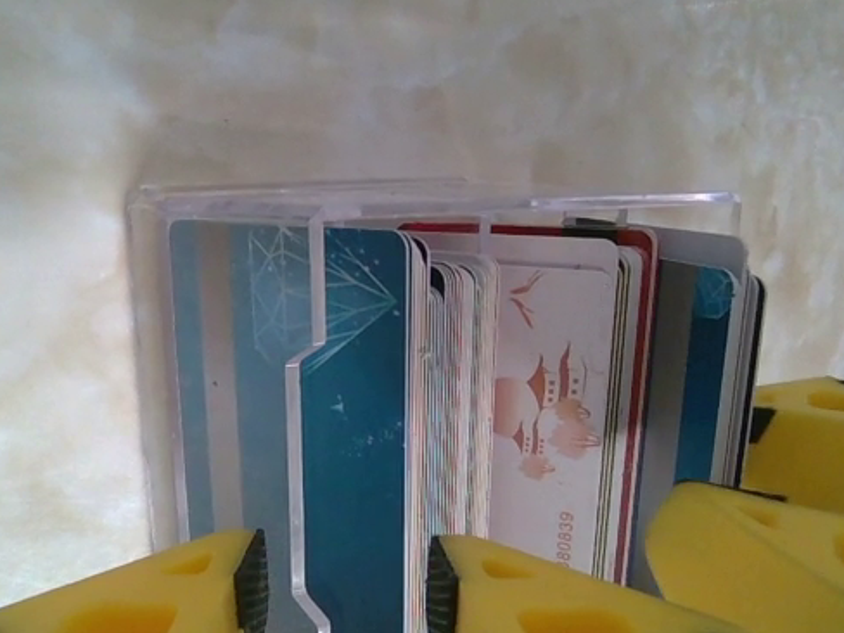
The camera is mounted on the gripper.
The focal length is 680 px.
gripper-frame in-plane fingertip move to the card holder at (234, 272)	0.8 inches to the left, 0.9 inches up
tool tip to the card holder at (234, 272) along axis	1.9 inches
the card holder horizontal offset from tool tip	0.8 inches to the left
